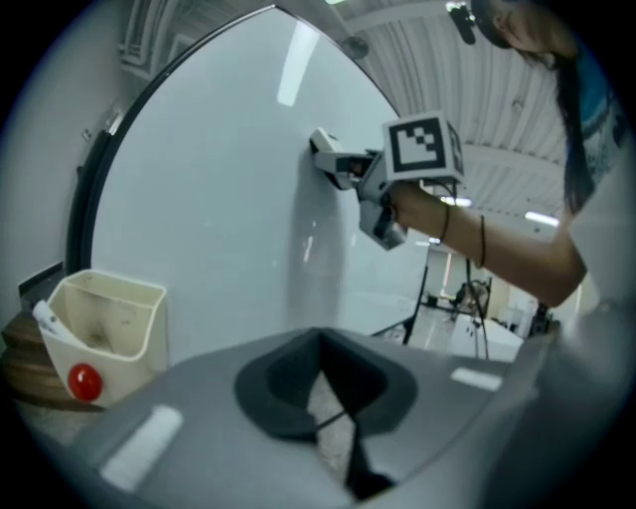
Give me the depth of the spot at (451, 312).
3728 mm
Which of the spot at (390, 298) and the eraser seen at (324, 142) is at the greater distance from the camera?
The spot at (390, 298)
Is it the case that the spot at (449, 241) is closer to the camera than the spot at (232, 287)? True or false?
True
Estimate the distance between the camera and the spot at (223, 142).
154 mm
distance from camera to the spot at (302, 165)?
234 mm
Please tell me the depth of the spot at (262, 230) as seen from the camera.
208 mm
